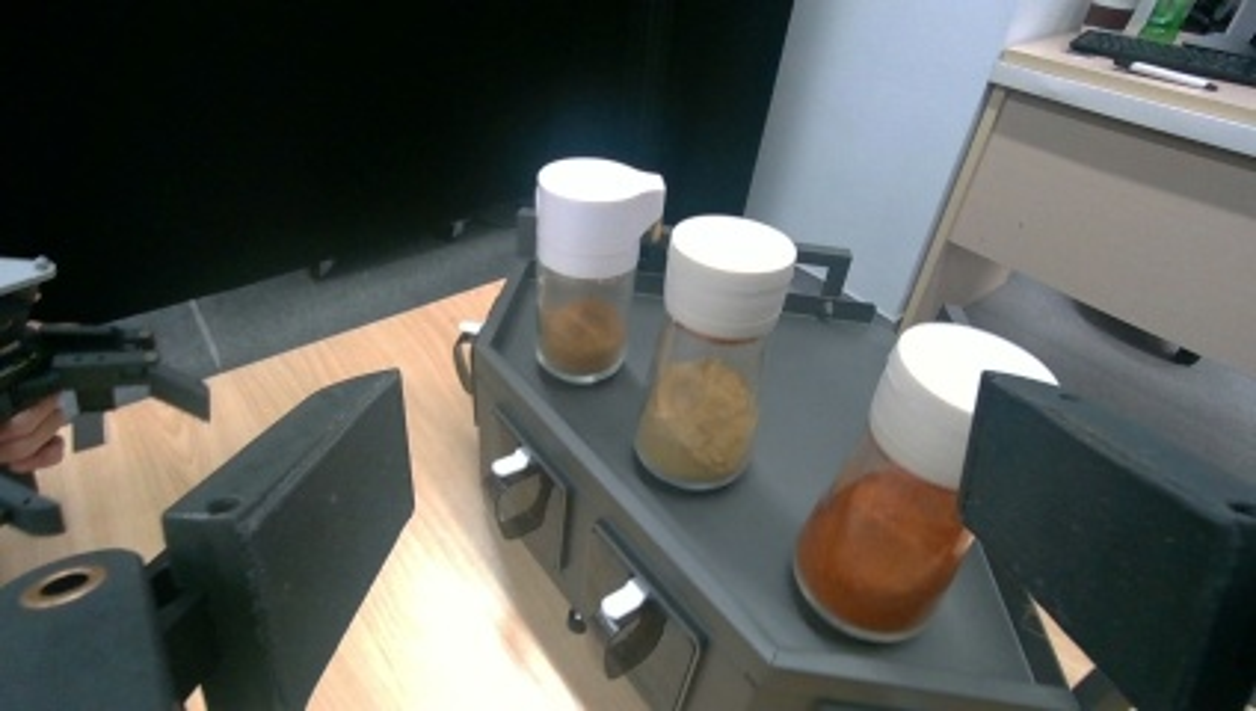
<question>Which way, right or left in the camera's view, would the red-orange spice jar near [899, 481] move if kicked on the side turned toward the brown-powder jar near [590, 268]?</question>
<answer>right</answer>
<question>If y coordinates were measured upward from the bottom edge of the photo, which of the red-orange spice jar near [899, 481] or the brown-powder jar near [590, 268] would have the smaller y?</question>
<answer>the red-orange spice jar</answer>
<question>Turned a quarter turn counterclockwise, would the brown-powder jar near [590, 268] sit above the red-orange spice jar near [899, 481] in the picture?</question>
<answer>no</answer>
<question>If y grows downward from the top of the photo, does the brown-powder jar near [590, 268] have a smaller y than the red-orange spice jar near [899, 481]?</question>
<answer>yes</answer>
